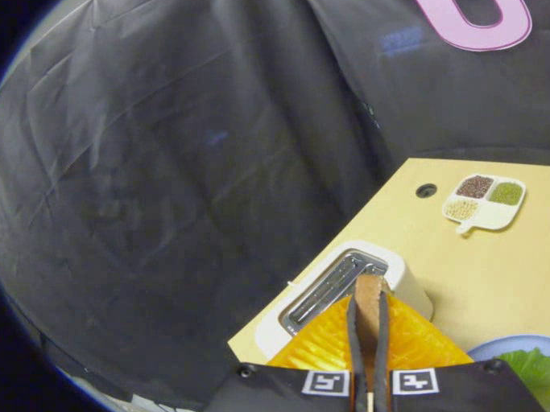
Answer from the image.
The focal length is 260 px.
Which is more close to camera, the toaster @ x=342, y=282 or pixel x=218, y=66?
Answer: I'd say the toaster @ x=342, y=282.
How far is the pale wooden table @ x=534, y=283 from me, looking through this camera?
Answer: I'd estimate 23.5 centimetres.
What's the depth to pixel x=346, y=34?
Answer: Somewhere near 67.7 centimetres.
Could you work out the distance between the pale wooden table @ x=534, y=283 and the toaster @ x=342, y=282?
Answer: That's roughly 30.1 centimetres.
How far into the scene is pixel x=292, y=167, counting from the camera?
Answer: 84.3 centimetres, roughly.
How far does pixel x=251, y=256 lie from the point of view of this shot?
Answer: 84.3 centimetres.
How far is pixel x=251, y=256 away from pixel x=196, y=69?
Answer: About 68.4 centimetres.
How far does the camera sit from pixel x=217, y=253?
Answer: 80.5 centimetres or so.
